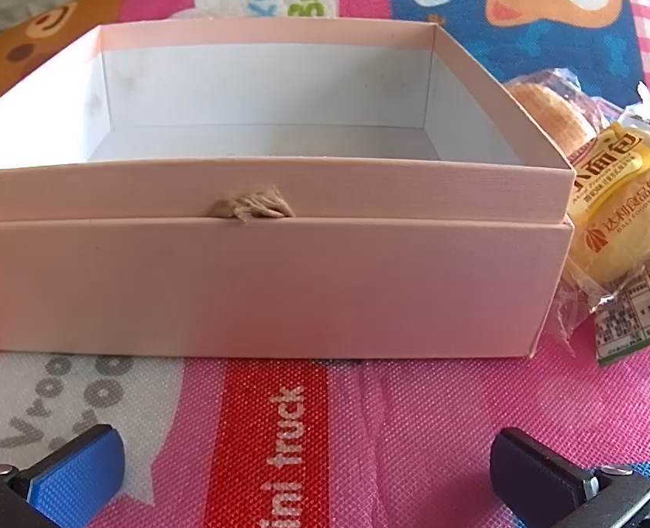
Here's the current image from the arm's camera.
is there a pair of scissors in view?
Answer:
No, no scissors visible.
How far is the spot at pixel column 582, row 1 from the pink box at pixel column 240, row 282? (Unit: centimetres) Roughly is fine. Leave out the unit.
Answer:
39
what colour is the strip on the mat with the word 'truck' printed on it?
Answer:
The strip is red.
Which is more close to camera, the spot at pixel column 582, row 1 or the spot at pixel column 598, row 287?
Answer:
spot at pixel column 598, row 287
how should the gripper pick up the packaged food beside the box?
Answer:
Use a light grip so the soft food inside the wrapper doesn't get crushed.
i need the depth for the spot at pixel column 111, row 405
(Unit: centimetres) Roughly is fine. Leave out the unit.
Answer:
16
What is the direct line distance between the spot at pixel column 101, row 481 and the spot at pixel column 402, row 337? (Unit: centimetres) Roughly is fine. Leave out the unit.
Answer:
10
